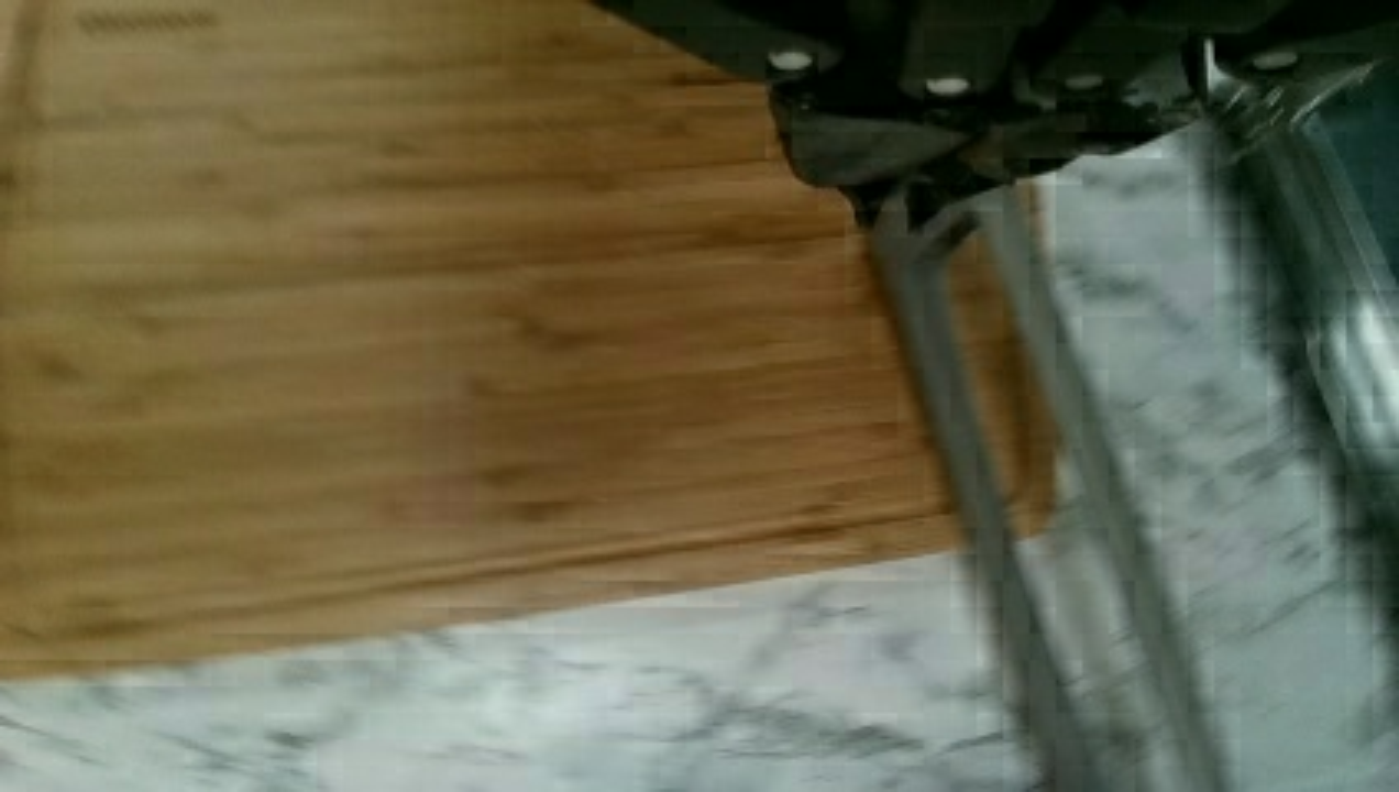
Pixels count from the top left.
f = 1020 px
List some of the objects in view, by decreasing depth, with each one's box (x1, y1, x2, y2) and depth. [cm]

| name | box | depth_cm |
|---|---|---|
| shiny dark metal object | [1221, 66, 1399, 578] | 45.5 |
| wooden cutting board | [0, 0, 1053, 676] | 38.2 |

